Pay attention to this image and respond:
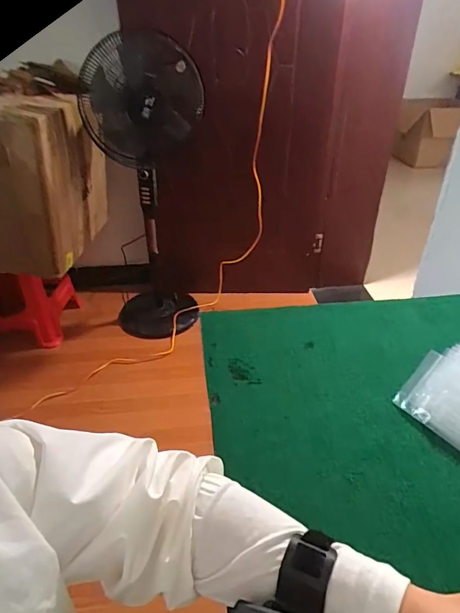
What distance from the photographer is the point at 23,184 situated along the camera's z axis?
4.212ft

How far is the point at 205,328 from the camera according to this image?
2.039 feet

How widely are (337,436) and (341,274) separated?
158.8cm

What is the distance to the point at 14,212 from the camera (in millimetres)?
1349

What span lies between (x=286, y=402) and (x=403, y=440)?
0.454 feet

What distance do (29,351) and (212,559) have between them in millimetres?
1565

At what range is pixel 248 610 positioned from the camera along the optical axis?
0.970 feet

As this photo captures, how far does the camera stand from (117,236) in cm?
177.5

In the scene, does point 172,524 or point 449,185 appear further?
point 449,185

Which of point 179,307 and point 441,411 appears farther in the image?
point 179,307

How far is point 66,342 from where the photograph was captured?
5.778 ft

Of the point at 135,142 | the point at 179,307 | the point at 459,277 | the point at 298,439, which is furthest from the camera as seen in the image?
the point at 179,307

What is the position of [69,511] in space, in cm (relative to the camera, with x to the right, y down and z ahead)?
(-11.1, 14.1, 28.7)

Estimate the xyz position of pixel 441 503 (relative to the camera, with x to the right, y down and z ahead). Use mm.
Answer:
(208, 194, 410)

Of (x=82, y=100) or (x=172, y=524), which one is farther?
(x=82, y=100)

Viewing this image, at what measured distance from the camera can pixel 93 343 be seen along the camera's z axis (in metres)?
1.75

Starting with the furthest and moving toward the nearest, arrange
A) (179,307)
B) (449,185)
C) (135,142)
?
(179,307)
(135,142)
(449,185)

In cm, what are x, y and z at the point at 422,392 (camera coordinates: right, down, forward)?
(23.1, 10.4, 50.1)

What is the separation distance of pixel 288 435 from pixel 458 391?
0.20m

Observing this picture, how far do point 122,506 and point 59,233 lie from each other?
120.6 centimetres

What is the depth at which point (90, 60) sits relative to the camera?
1257 millimetres

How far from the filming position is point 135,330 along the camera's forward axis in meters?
1.79

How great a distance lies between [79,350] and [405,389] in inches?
58.20
